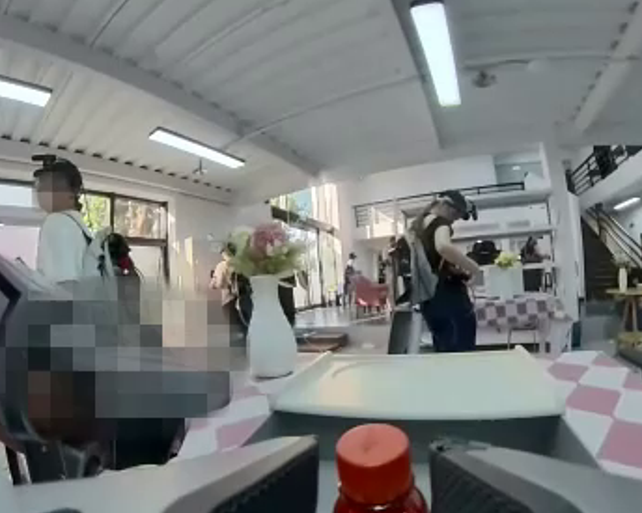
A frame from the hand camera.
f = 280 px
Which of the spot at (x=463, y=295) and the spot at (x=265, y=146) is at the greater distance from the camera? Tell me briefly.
That's the spot at (x=265, y=146).
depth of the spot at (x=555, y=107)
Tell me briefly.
Roughly 8.5 ft from the viewpoint.
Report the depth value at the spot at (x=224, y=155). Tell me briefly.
Around 10.7 ft.
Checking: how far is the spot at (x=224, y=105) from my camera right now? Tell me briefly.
9.6 ft, roughly.
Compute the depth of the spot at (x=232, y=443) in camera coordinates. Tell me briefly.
0.9 ft or so.
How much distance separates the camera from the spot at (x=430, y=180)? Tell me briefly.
17.3 ft, roughly.
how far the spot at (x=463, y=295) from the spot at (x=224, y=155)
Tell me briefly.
Around 9.8 ft.
